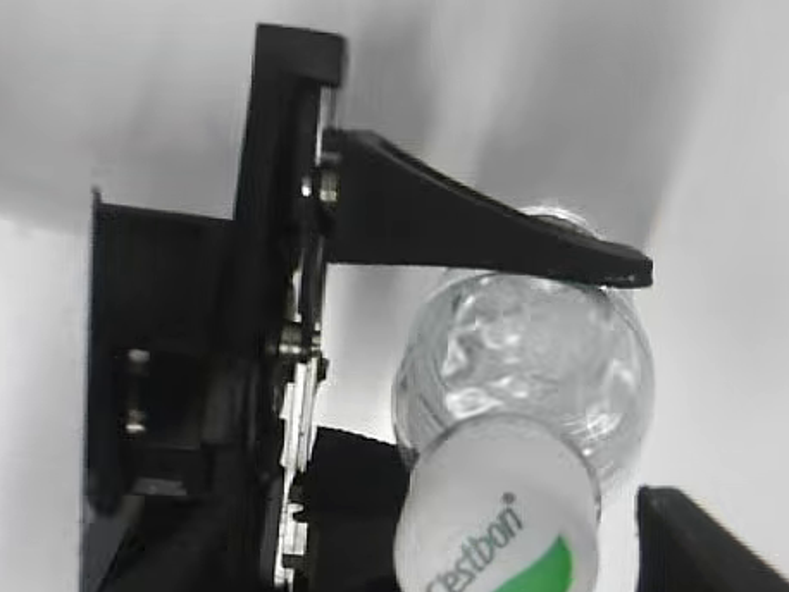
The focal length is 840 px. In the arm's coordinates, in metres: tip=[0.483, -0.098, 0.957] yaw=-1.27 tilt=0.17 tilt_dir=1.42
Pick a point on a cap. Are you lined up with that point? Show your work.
Cap: at (500, 539)
Spot straight below the gripper: (446, 548)
Gap right in the picture: about 0.008 m
Gap up in the picture: about 0.003 m
Picture right, in the arm's axes = (cos(yaw), sin(yaw)) = (cos(-1.27), sin(-1.27)) = (0.296, -0.955)
Picture up, in the arm's axes = (-sin(yaw), cos(yaw)) = (0.955, 0.296)
Move = gap right * picture right + gap up * picture up = 0.008 * (0.296, -0.955) + 0.003 * (0.955, 0.296) = (0.005, -0.007) m
New position = tip + move = (0.483, -0.098) + (0.005, -0.007) = (0.488, -0.105) m
Distance to move = sqrt(0.005^2 + (-0.007)^2) = 0.009 m
Lined up (within 0.02 m)? 0.009 < 0.02, so yes
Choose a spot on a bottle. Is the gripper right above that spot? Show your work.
Bottle: at (526, 369)
Spot straight below the gripper: (446, 548)
Gap right in the picture: about 0.009 m
Gap up in the picture: about 0.007 m
Picture right, in the arm's axes = (cos(yaw), sin(yaw)) = (cos(-1.27), sin(-1.27)) = (0.296, -0.955)
Picture up, in the arm's axes = (-sin(yaw), cos(yaw)) = (0.955, 0.296)
Move = gap right * picture right + gap up * picture up = 0.009 * (0.296, -0.955) + 0.007 * (0.955, 0.296) = (0.009, -0.007) m
New position = tip + move = (0.483, -0.098) + (0.009, -0.007) = (0.492, -0.105) m
Distance to move = sqrt(0.009^2 + (-0.007)^2) = 0.011 m
Lined up (within 0.02 m)? 0.011 < 0.02, so yes
